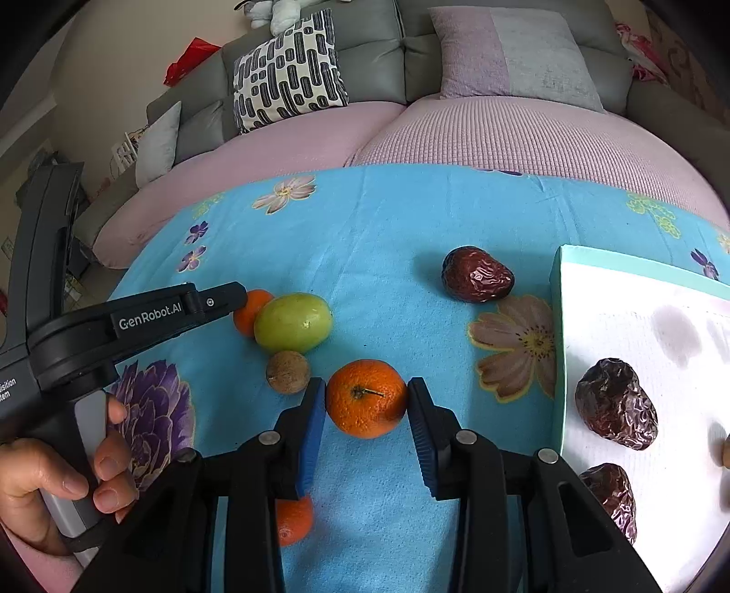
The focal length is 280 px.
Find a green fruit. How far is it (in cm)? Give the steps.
Position in the image: (295, 322)
Edges: (254, 322), (332, 323)
Size in pixels = sqrt((332 - 254)^2 + (323 - 322)^2) = 78 px
Real size: about 4.8 cm
Depth = focal length * real size / size in pixels = 280 * 4.8 / 78 = 17.2 cm
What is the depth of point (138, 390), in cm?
18.5
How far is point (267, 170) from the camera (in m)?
0.433
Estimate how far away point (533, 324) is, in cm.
14.4
